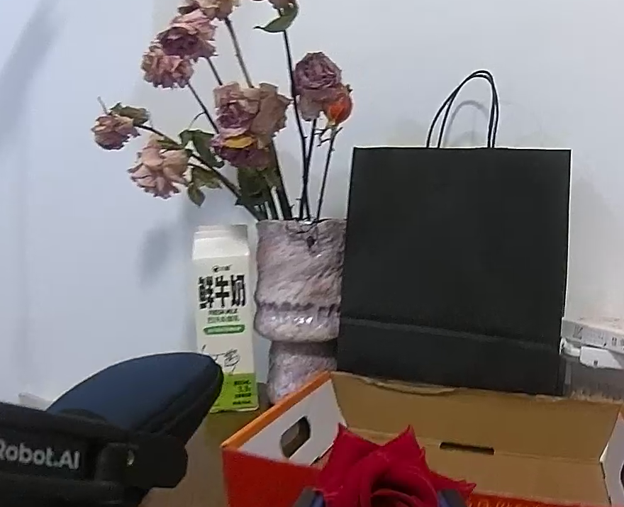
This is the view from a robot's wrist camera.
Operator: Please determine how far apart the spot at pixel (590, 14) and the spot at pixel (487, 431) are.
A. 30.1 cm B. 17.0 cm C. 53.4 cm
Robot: C
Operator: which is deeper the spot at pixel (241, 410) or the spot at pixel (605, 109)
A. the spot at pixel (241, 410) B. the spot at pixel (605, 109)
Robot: A
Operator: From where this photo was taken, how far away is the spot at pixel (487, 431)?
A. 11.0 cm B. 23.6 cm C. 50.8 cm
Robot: C
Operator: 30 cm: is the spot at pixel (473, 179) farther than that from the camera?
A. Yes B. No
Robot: A
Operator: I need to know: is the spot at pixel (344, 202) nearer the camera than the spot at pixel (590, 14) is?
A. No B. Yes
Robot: A
